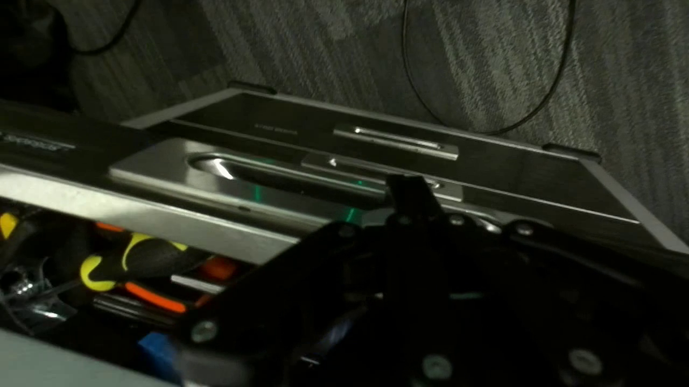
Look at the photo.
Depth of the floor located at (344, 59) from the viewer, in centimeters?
Somewhere near 94.5 centimetres.
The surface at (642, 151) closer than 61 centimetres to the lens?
Nope.
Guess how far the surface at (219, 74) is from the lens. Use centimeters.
Somewhere near 102.6 centimetres.
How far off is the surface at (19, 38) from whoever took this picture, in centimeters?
About 99.0 centimetres.
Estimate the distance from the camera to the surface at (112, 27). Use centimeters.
The camera is 104.0 centimetres from the surface at (112, 27).
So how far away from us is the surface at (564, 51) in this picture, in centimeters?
It's 85.5 centimetres away.
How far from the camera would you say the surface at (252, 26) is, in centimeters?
Approximately 96.1 centimetres.
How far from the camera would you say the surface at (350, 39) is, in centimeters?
That's 92.5 centimetres.
